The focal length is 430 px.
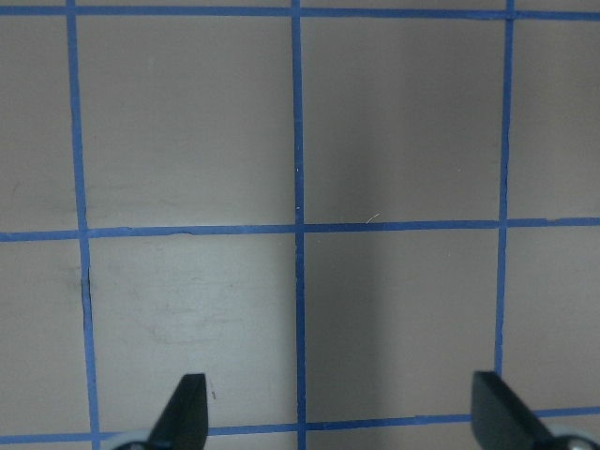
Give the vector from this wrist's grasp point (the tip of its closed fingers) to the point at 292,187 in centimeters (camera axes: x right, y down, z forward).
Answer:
(-2.4, -10.0, 33.3)

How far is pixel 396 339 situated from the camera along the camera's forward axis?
51.8 centimetres

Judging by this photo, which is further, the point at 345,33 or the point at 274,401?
the point at 274,401

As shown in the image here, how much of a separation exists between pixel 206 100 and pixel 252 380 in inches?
12.79

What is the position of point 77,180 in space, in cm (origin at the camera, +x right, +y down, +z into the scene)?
(-25.0, -4.8, 47.7)

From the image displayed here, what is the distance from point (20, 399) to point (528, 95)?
683 mm

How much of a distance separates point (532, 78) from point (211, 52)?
366mm

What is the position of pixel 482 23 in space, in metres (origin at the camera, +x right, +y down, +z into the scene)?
(0.202, -0.227, 0.491)

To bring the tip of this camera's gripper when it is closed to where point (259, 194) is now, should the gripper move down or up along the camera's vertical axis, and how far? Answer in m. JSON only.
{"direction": "up", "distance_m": 0.092}

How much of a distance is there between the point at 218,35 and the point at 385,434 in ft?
1.654

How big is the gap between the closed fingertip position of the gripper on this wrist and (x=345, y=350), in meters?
0.367

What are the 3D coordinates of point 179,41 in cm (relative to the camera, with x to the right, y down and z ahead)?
(-13.5, -19.9, 47.1)

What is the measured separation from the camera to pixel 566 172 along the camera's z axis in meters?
0.513

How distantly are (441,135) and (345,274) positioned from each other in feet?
0.638

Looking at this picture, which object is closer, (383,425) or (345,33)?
(345,33)

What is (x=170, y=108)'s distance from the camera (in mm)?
477

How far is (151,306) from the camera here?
49.5 cm

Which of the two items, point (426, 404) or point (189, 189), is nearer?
point (189, 189)

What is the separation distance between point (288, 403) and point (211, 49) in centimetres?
41.5

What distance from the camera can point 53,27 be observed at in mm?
462

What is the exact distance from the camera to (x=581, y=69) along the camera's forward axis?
0.503 metres

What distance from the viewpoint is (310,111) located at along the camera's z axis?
1.598ft

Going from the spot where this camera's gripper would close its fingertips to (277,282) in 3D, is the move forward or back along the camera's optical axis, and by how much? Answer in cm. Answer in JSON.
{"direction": "forward", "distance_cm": 34.1}

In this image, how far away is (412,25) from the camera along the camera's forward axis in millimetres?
486

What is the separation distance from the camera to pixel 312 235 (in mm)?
500
